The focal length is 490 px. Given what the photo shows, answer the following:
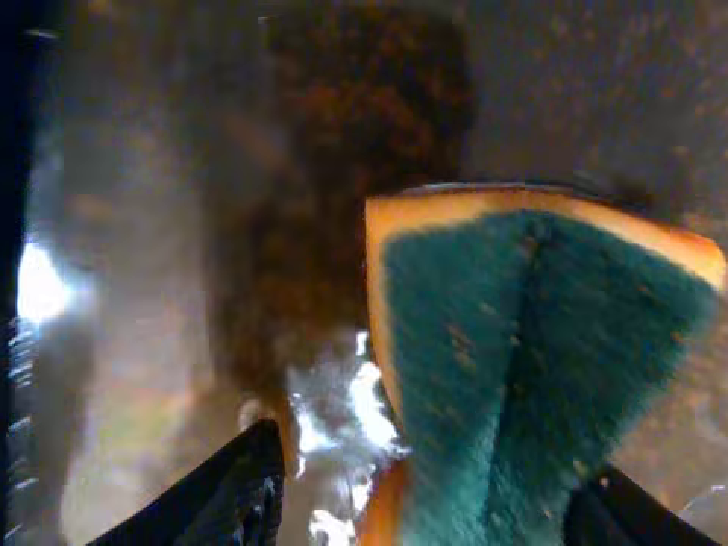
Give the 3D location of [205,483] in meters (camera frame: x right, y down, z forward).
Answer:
(-0.022, 0.029, 0.070)

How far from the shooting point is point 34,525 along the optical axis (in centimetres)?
11.3

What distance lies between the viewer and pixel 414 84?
82mm

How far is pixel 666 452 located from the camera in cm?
10.8

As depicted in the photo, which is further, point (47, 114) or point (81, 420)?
point (81, 420)

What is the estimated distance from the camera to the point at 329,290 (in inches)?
3.72

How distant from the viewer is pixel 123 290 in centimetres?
9.5

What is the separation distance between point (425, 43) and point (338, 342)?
5.6 centimetres

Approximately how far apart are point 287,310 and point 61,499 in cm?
6.8

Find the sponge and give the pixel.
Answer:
(527, 349)

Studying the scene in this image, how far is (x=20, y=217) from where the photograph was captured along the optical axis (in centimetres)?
8.9

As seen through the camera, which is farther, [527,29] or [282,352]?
[282,352]

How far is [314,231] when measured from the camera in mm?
91

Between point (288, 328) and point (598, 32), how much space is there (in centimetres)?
7.6

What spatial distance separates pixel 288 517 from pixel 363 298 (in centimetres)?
5.5

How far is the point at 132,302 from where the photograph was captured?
0.096m

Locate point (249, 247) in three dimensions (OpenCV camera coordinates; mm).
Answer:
(-21, -5, 92)
